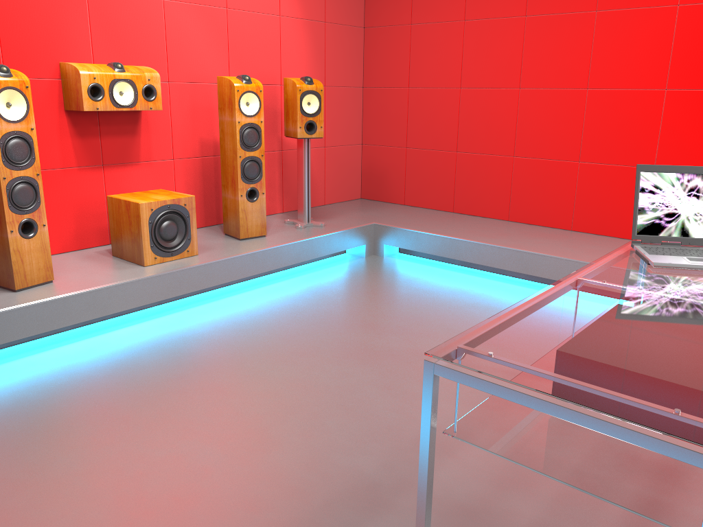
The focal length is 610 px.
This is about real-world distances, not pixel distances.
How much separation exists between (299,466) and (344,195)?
3.72 metres

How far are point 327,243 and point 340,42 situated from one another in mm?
1919

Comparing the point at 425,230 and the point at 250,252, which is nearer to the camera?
the point at 250,252

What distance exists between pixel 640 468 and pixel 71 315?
2.58 metres

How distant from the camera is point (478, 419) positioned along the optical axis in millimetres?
1396

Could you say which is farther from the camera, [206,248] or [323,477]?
[206,248]

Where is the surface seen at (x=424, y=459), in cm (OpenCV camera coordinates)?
(16, 42, 129)

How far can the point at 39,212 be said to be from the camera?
297 cm

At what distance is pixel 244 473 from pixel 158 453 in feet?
1.06

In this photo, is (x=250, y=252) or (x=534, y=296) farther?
(x=250, y=252)

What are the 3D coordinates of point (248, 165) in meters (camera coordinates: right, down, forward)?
(-0.66, -0.64, 3.93)

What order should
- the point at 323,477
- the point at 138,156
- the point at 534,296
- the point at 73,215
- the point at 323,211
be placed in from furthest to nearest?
the point at 323,211 → the point at 138,156 → the point at 73,215 → the point at 323,477 → the point at 534,296

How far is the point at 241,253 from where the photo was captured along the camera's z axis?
3.69m

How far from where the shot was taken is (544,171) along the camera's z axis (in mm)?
4503

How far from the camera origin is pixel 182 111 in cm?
408

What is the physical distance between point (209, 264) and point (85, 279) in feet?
2.18

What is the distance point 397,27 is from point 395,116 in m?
0.73

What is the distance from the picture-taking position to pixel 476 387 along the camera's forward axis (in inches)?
46.2

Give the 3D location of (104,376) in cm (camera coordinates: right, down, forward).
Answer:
(-107, 49, 264)

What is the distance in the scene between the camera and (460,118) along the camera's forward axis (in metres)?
4.87

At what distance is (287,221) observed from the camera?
4.56 meters

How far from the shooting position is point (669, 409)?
3.37ft

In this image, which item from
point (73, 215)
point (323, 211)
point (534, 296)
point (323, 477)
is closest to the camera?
point (534, 296)
